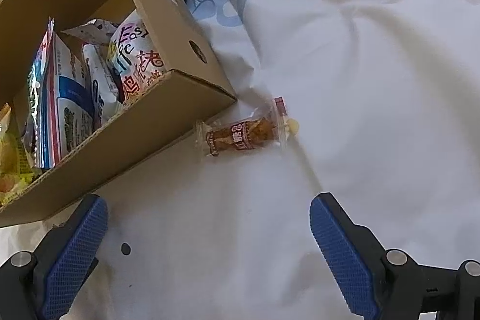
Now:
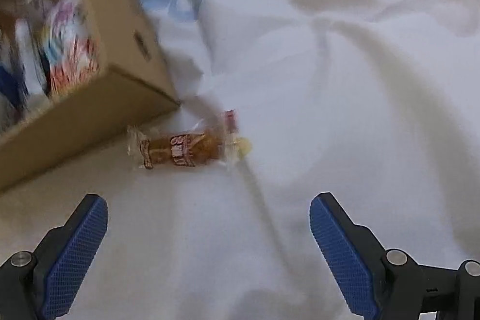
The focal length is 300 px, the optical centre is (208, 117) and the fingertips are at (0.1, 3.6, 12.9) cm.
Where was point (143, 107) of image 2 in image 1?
[206, 103]
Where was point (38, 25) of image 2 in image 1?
[104, 44]
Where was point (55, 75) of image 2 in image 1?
[126, 84]
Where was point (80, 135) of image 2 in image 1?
[153, 133]
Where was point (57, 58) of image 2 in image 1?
[126, 69]
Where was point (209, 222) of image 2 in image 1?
[268, 196]
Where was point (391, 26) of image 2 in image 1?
[410, 4]
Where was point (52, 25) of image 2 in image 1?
[118, 42]
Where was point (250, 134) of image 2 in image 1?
[298, 116]
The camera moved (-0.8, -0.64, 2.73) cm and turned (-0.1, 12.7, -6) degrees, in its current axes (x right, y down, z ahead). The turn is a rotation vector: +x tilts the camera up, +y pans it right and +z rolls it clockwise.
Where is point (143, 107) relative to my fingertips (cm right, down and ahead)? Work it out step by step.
In image 1: (206, 103)
Lens distortion: small
With the camera's turn undone = (206, 103) rotated by (0.1, -12.7, 6) degrees = (140, 98)
Disparity in y = 98 - 107 = -9 px, too small to triangulate
Depth by eye: about 15.8 cm
Right of the camera = (x - centre x) * depth / focal length = (143 - 208) * 15.8 / 300 = -3.4 cm
Down from the camera = (y - centre y) * depth / focal length = (107 - 117) * 15.8 / 300 = -0.5 cm
Offset = (right, down, depth) - fingertips = (-3.4, -0.5, 15.8) - (0.1, 3.6, 12.9) = (-3.5, -4.1, 2.9) cm
If I closed now, would that point be between the fingertips? no
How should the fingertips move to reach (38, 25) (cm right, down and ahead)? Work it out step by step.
In image 1: (104, 44)
Lens distortion: too large to triangulate
Depth by eye: about 17.2 cm
Right of the camera: about -11.4 cm
Down from the camera: about -6.2 cm
Offset = (right, down, depth) - fingertips = (-11.4, -6.2, 17.2) - (0.1, 3.6, 12.9) = (-11.5, -9.8, 4.3) cm
If I closed now, would that point be between the fingertips? no
